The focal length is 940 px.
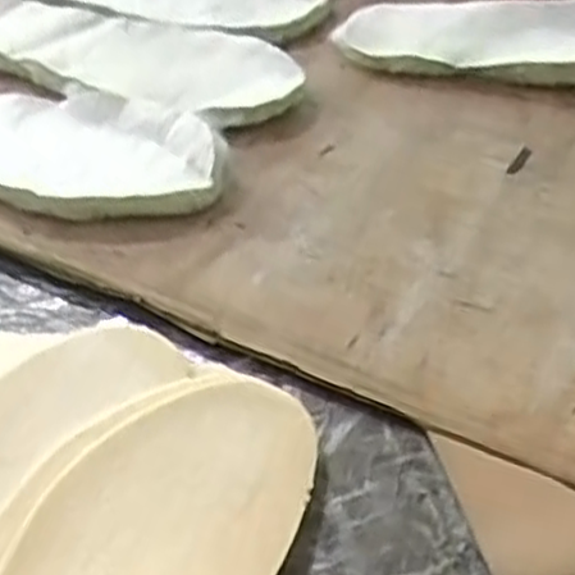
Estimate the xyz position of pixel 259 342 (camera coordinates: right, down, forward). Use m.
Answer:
(-0.014, 0.027, 0.466)

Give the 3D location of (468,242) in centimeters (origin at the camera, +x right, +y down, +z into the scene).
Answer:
(9.9, -2.4, 51.5)

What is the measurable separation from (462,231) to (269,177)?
0.119 m

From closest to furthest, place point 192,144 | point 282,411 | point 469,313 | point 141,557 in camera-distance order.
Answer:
1. point 141,557
2. point 282,411
3. point 469,313
4. point 192,144

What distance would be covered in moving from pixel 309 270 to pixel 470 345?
0.094 meters

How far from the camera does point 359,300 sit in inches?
19.08

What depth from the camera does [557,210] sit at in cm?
53.1

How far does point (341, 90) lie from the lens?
0.618 m

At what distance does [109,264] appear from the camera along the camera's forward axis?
1.660ft

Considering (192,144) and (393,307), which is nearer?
(393,307)

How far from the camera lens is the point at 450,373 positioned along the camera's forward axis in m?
0.450

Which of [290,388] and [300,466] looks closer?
[300,466]

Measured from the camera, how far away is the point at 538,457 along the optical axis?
0.420 metres

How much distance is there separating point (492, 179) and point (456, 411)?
0.177m

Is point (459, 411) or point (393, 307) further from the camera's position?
point (393, 307)

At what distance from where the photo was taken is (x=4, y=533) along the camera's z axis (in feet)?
1.244

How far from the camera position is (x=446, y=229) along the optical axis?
52.4cm

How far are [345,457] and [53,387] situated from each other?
0.138 m

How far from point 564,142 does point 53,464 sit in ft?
1.155

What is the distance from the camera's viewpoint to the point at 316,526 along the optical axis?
1.346ft

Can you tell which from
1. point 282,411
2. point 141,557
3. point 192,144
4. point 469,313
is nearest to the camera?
point 141,557

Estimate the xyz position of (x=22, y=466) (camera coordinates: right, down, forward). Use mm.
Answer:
(-114, 77, 401)

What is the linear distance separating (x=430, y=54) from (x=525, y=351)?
224mm
